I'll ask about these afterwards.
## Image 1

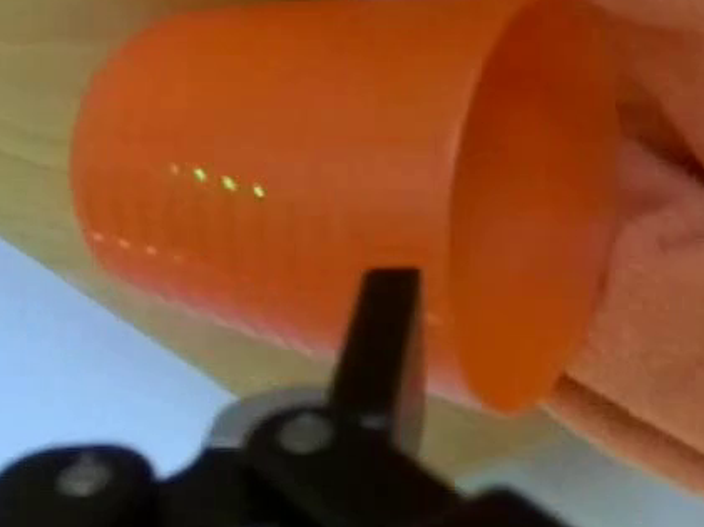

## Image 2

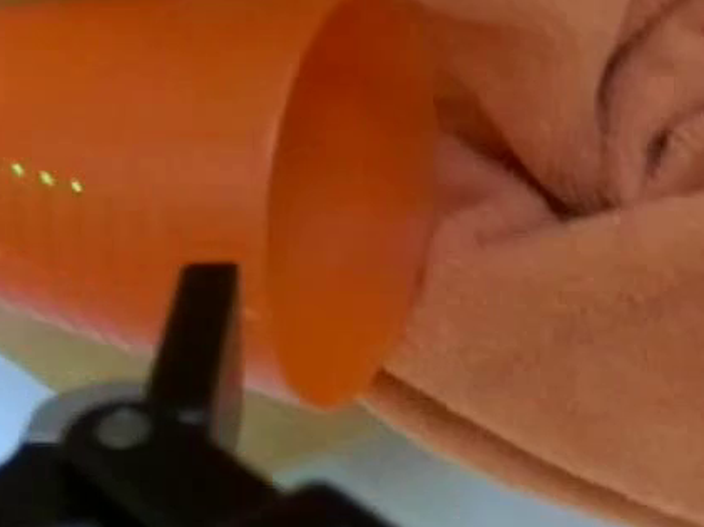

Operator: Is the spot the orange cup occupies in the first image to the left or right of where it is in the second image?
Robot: right
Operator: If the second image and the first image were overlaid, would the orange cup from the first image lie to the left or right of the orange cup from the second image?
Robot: right
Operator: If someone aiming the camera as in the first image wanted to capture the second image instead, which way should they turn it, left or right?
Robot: right
